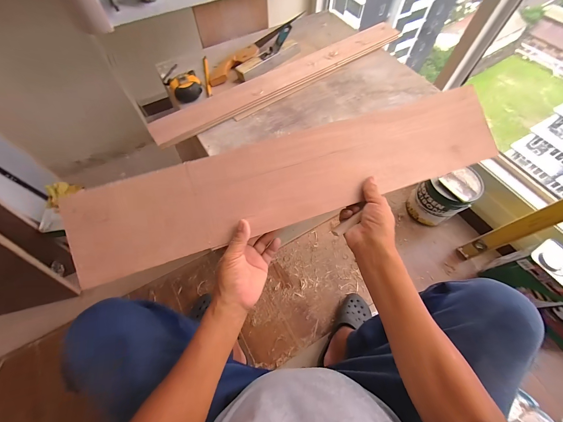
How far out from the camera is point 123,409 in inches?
13.95

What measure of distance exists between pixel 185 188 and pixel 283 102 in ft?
1.205

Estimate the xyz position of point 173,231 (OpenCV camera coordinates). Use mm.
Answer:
(-174, 32, 392)

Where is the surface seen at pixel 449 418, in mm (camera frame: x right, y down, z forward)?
(203, 252, 297)

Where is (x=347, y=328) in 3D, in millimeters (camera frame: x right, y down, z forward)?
(190, 339, 703)

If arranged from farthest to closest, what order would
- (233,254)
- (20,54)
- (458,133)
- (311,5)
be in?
(311,5), (20,54), (458,133), (233,254)

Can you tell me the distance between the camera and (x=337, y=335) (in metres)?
0.716

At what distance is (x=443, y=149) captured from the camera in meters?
0.467

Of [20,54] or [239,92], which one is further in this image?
[20,54]

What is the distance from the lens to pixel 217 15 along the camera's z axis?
724 mm

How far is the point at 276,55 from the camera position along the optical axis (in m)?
0.664

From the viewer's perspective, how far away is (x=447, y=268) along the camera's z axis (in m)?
0.918

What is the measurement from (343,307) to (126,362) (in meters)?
0.626

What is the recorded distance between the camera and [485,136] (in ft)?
1.569

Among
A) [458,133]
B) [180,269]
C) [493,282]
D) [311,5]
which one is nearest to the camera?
[493,282]

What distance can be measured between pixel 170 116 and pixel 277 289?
2.092 ft

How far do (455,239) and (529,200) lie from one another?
0.849 feet

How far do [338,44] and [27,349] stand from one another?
1343 millimetres

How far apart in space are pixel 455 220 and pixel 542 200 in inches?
10.10

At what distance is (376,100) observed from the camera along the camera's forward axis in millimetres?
627

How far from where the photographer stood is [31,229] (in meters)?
0.739

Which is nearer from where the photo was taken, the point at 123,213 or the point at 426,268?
the point at 123,213

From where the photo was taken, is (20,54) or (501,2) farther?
(20,54)
